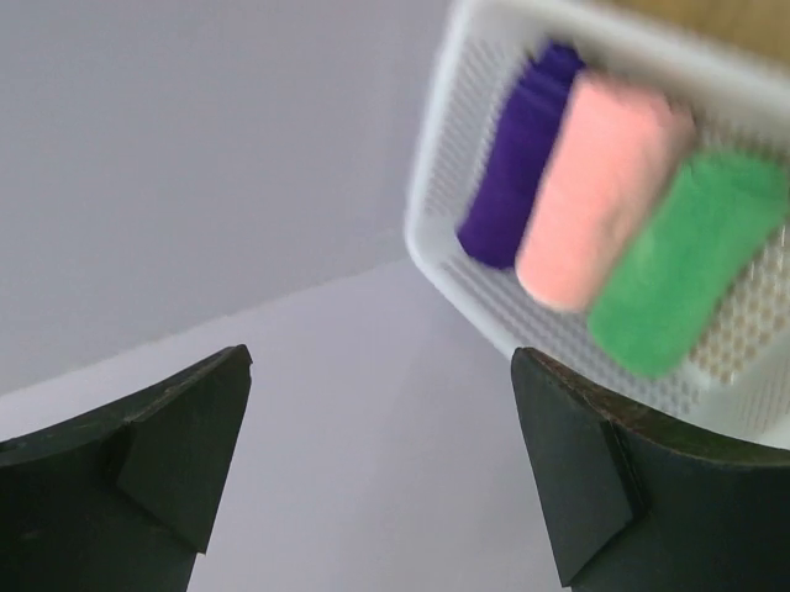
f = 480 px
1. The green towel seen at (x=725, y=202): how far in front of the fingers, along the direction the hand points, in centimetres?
approximately 14.7 centimeters
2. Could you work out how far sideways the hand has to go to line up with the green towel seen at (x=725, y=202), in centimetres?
right: 20.4 centimeters
